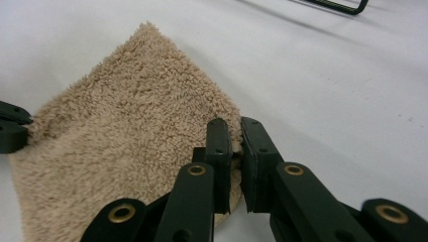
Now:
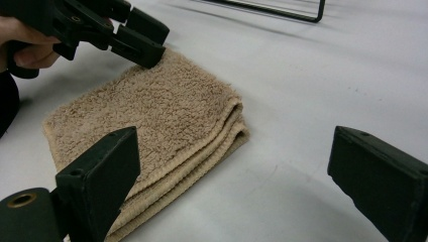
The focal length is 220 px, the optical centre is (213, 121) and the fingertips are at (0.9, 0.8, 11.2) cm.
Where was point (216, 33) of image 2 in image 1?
[226, 21]
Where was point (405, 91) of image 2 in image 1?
out of view
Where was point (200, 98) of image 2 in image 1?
[202, 121]
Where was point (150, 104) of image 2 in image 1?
[140, 125]
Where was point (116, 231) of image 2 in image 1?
out of view
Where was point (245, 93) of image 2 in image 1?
[263, 111]
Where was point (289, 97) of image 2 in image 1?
[320, 121]
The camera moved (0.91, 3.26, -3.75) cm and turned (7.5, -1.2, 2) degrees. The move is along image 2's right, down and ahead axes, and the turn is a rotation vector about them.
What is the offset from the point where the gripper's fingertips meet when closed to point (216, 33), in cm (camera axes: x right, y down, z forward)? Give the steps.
Same point in image 1: (226, 21)
Lens distortion: small
Without the rotation = (226, 21) rotated by (-7.5, 1.2, -2) degrees = (227, 53)
Disparity in y = 53 - 33 = 20 px
Pixels from centre = 53 - 121 = -68 px
Depth = (focal length · move down - pixels from centre · move ahead) / disparity = (220 · 3.26 - (-68) · (-3.75)) / 20 = (717.2 - 255) / 20 = 462.2 / 20 = 23.1 cm
Right of the camera = (x - centre x) · depth / focal length = (216 - 213) · 23.1 / 220 = 0.3 cm
Down from the camera = (y - centre y) · depth / focal length = (33 - 121) · 23.1 / 220 = -9.2 cm
Offset = (right, down, depth) - fingertips = (0.3, -9.2, 23.1) - (0.9, 0.8, 11.2) = (-0.6, -10.0, 11.9) cm
Is that point where the fingertips would close? no
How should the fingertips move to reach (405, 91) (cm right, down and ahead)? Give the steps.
Same point in image 1: out of view, so can't triangulate
Depth ≈ 14.5 cm
Right of the camera = (x - centre x) · depth / focal length = (405 - 213) · 14.5 / 220 = 12.7 cm
Down from the camera = (y - centre y) · depth / focal length = (91 - 121) · 14.5 / 220 = -2.0 cm
Offset = (right, down, depth) - fingertips = (12.7, -2.0, 14.5) - (0.9, 0.8, 11.2) = (11.8, -2.8, 3.3) cm
Is that point where the fingertips would close? no
